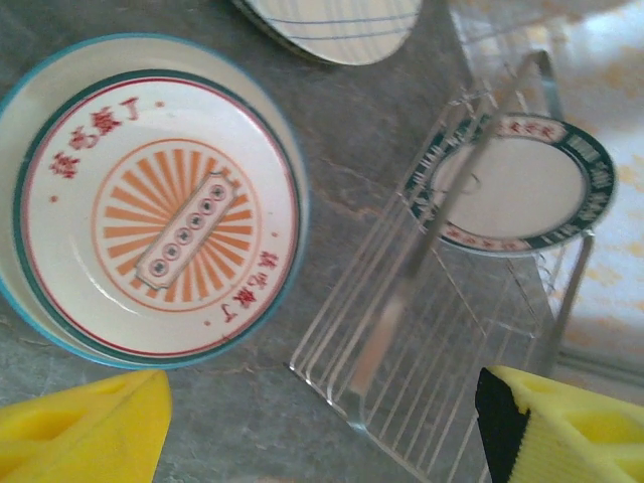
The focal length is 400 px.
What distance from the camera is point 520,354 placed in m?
0.694

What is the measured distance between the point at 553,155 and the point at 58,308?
16.48 inches

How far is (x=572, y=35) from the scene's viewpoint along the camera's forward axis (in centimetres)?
42.6

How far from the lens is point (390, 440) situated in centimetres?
45.3

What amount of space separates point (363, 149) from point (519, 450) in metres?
0.338

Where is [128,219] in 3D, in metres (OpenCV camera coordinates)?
(-0.112, -0.013, 0.234)

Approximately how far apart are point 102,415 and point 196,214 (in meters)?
0.203

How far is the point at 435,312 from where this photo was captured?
0.495 m

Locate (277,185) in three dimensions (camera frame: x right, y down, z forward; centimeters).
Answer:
(-3.0, -4.3, 29.9)

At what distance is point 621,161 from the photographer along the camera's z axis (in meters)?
0.497

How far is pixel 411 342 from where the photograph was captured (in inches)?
18.27

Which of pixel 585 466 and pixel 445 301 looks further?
pixel 445 301

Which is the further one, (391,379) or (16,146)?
(391,379)

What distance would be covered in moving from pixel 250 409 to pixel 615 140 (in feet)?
1.713

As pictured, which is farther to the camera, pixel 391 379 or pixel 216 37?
pixel 391 379

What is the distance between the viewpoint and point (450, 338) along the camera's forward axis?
52.5cm

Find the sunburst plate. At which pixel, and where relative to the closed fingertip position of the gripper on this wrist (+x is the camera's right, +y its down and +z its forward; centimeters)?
[162,211], offset (-9.8, -5.4, 15.4)

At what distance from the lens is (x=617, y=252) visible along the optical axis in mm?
604
